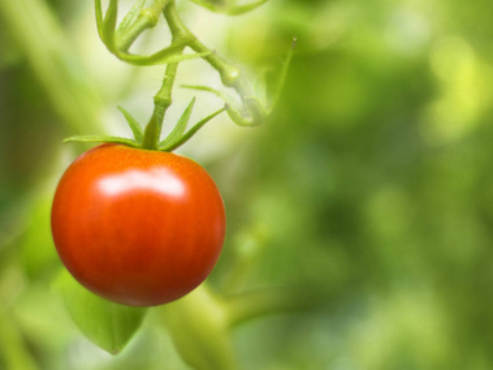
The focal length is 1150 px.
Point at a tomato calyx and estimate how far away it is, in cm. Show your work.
Position in the image: (139, 133)
Opposite edges: (64, 141), (226, 108)
Apparent span = √((226 - 64)² + (141 - 108)²) = 165 px
True span ≈ 3.8 cm
Depth = focal length · true span / apparent span = 1150 · 3.8 / 165 = 26.5 cm
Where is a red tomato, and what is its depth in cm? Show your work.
Position in the image: (138, 224)
Opposite edges: (53, 199), (221, 248)
Apparent span = √((221 - 53)² + (248 - 199)²) = 175 px
True span ≈ 3.9 cm
Depth = focal length · true span / apparent span = 1150 · 3.9 / 175 = 25.6 cm
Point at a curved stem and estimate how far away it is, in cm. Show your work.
Position in the image: (160, 108)
Opposite edges: (148, 149), (174, 63)
Apparent span = √((174 - 148)² + (149 - 63)²) = 90 px
True span ≈ 2.0 cm
Depth = focal length · true span / apparent span = 1150 · 2.0 / 90 = 25.6 cm
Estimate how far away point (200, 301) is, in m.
0.355
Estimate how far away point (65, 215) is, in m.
0.256
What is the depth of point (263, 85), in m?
0.254
